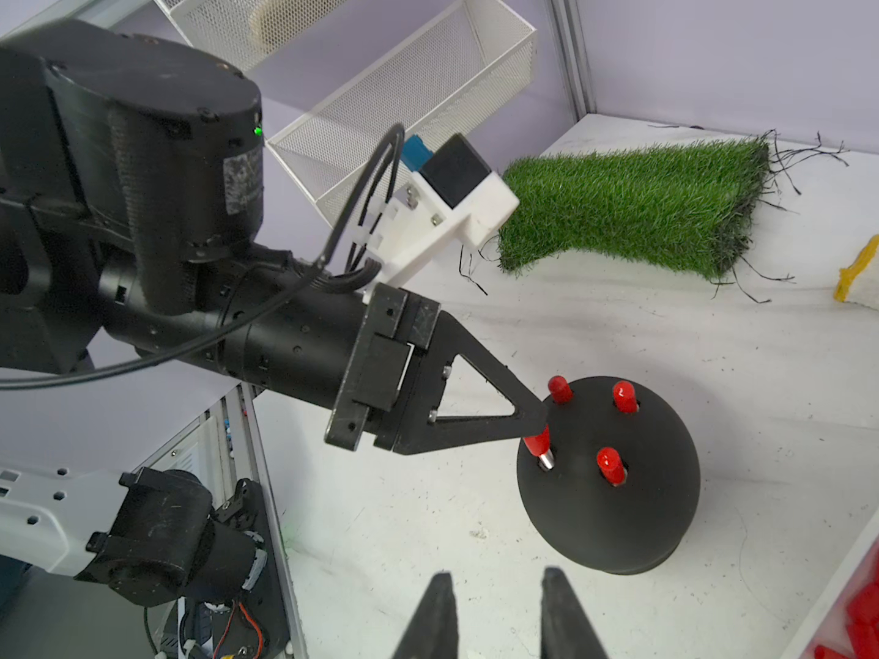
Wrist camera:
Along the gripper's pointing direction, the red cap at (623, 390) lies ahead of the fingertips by 14.0 centimetres.
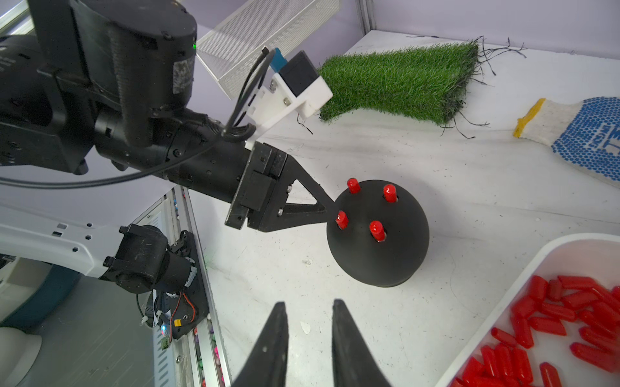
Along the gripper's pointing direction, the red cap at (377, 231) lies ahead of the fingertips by 10.4 centimetres.
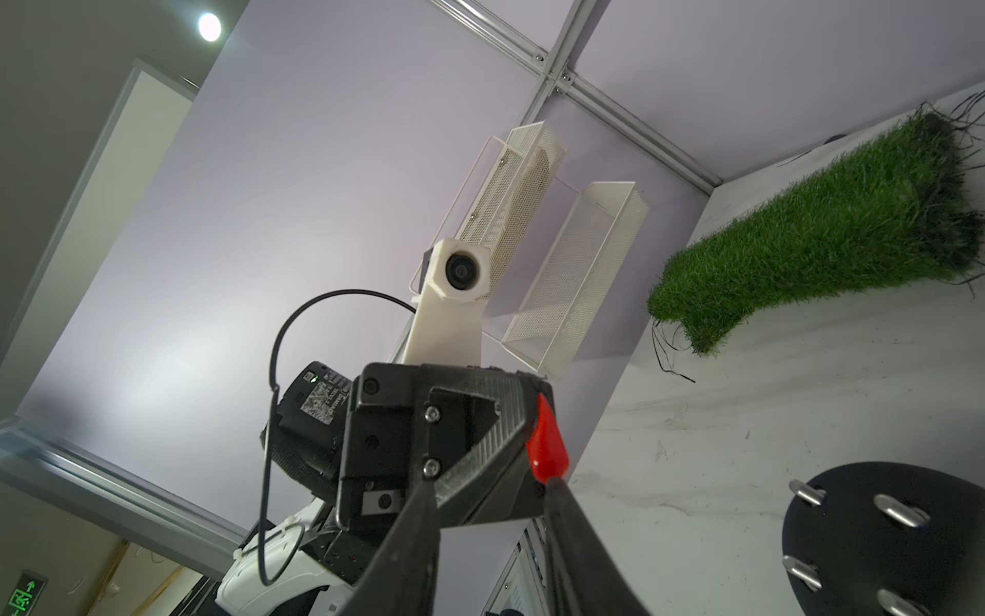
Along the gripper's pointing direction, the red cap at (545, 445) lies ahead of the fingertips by 1.2 centimetres.
